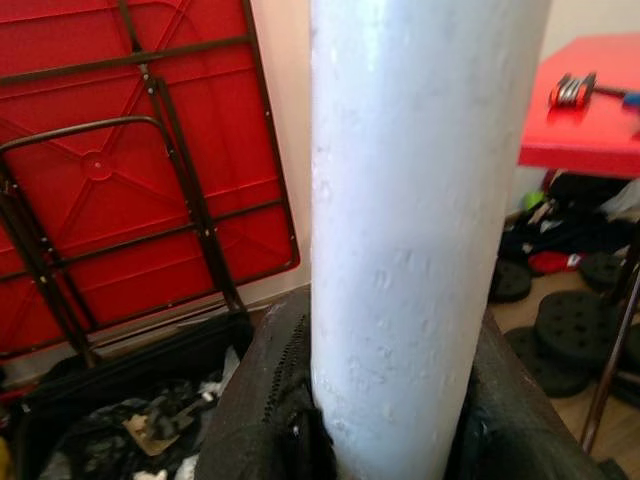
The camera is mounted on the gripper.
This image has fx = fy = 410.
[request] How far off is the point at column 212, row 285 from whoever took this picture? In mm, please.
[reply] 1092 mm
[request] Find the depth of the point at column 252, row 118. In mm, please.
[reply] 960 mm
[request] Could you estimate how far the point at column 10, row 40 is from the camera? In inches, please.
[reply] 29.6 in
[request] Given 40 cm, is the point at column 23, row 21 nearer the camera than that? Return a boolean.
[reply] false
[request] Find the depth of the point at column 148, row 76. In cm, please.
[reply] 84.4 cm
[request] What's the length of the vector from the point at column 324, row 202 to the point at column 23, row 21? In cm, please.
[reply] 97.4 cm
